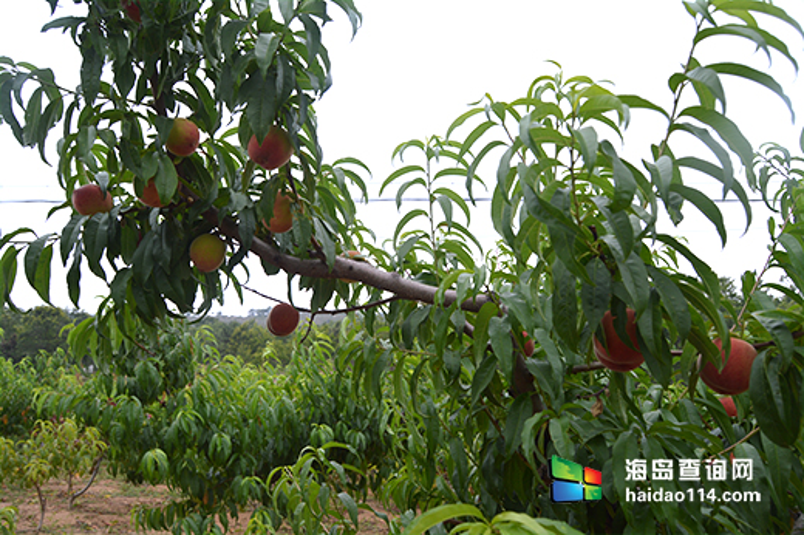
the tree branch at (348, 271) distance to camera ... 1265 millimeters
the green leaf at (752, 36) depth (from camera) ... 903 millimeters
